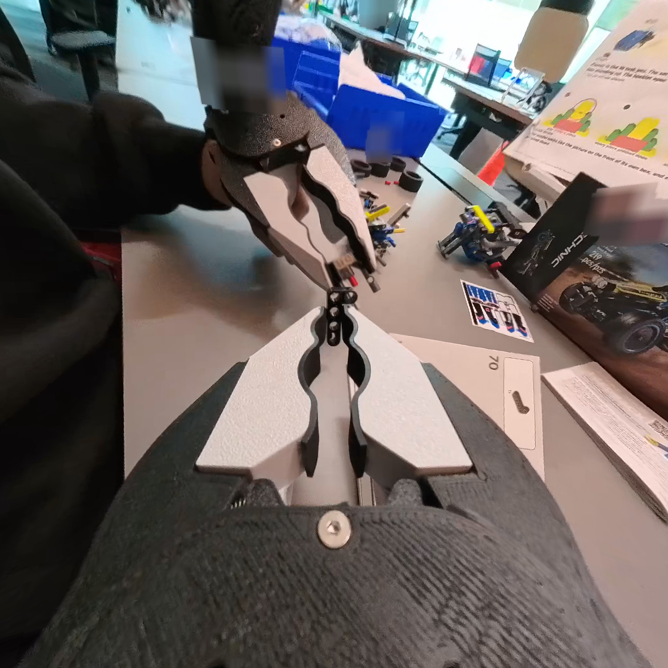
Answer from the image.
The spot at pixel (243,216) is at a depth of 34.0 centimetres.
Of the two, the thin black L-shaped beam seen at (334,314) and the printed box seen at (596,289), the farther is the printed box.
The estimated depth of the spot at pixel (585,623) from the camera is 4.3 centimetres.
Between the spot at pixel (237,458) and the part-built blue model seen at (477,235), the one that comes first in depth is the spot at pixel (237,458).
